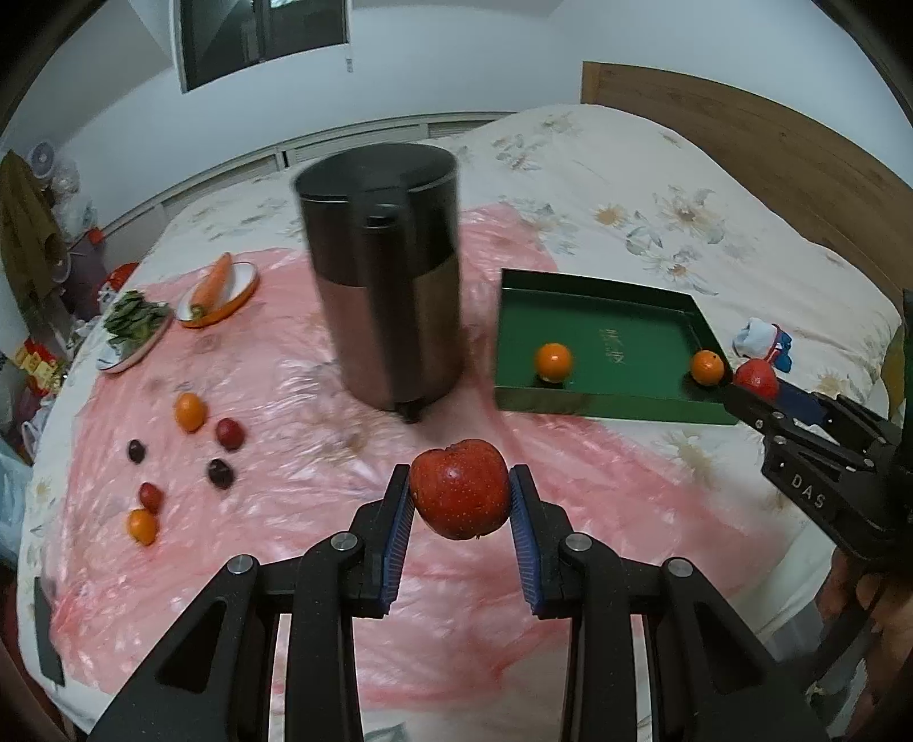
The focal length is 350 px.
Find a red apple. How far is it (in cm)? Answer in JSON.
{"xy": [460, 495], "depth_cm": 9.6}
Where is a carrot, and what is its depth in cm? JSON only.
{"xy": [215, 283], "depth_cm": 47.3}
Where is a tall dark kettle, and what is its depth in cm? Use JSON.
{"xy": [384, 274], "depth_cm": 17.7}
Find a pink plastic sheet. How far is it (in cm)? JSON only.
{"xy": [297, 411], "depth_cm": 33.4}
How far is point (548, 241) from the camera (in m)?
0.576
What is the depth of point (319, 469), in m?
0.289
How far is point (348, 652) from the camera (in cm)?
4.6
